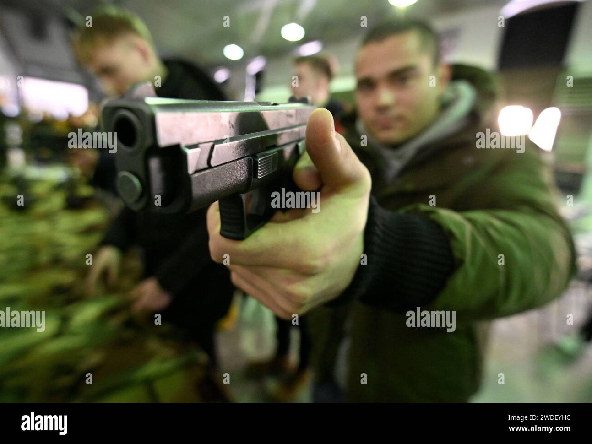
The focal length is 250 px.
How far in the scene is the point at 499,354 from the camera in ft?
4.35

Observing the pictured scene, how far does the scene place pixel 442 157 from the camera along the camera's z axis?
1.68 ft

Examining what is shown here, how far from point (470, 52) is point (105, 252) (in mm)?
2811

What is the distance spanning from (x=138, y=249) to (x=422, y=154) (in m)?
0.94

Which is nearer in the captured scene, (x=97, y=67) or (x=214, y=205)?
(x=214, y=205)

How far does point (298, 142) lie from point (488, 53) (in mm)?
2650

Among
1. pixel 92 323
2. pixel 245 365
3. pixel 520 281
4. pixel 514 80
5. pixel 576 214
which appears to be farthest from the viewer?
pixel 514 80

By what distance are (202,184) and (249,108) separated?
0.11m

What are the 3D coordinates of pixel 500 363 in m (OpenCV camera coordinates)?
(1.02, 0.71, 1.27)

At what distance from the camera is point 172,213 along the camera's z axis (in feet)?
0.69

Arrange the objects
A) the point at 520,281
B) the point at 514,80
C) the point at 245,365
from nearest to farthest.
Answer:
1. the point at 520,281
2. the point at 245,365
3. the point at 514,80

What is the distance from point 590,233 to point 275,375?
6.46 ft

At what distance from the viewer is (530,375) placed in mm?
1194

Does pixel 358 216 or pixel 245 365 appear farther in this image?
pixel 245 365

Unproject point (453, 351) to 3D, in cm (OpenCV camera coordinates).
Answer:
(37, 30, 59)

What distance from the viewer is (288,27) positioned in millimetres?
710

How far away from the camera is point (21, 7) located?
102 cm

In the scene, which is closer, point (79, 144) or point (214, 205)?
point (214, 205)

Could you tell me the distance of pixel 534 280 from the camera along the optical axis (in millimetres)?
449

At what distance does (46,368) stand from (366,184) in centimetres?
84

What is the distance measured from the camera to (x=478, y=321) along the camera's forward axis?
0.48m

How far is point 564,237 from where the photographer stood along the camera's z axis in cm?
50

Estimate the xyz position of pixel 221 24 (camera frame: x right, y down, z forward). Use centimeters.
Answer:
(-18, -49, 63)
